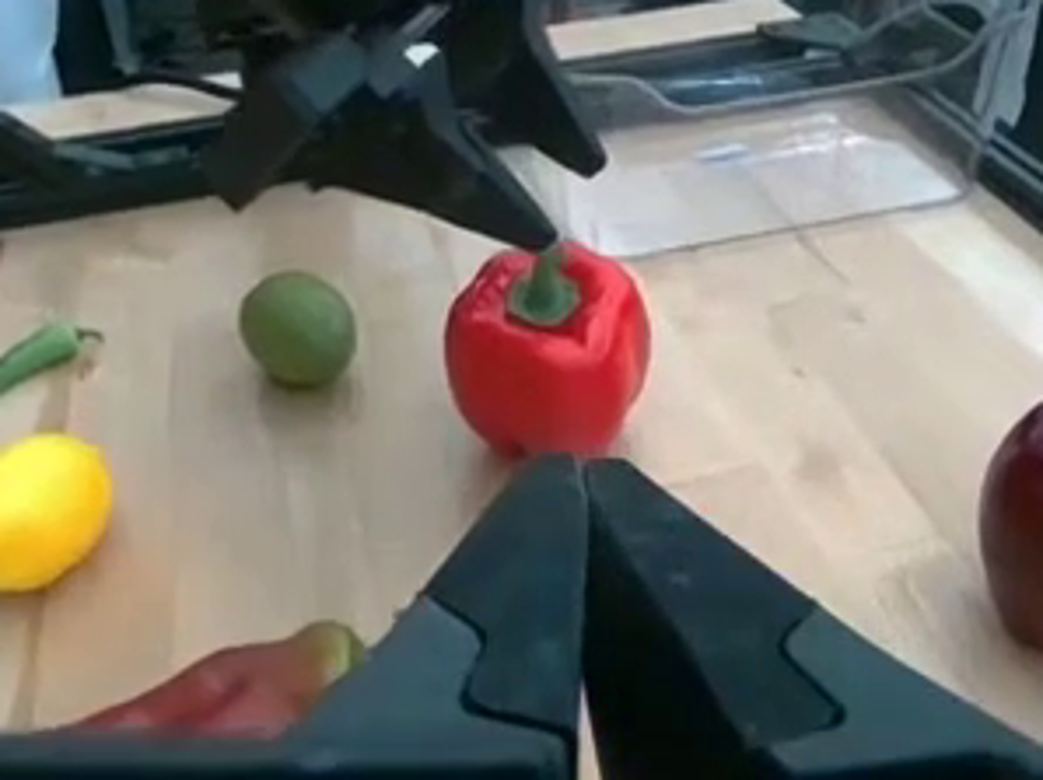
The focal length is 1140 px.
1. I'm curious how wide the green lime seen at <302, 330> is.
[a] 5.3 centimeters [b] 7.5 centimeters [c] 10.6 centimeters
a
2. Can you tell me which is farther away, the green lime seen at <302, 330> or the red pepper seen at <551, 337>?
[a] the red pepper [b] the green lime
b
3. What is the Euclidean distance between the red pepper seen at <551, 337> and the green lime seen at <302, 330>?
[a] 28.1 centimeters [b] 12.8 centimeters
b
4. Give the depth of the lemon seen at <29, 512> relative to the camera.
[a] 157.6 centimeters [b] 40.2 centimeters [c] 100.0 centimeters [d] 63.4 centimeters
b
